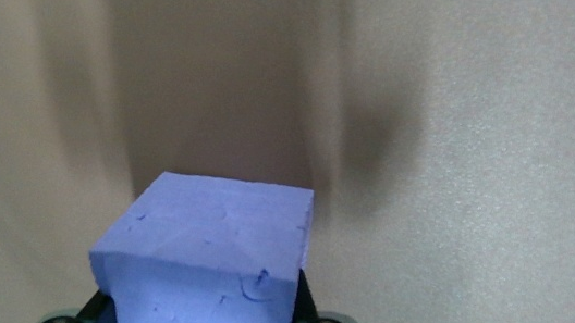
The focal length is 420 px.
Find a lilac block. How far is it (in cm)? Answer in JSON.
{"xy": [199, 263], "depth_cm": 11.7}
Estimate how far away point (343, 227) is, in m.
0.16
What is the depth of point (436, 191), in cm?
14.4
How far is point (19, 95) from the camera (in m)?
0.19
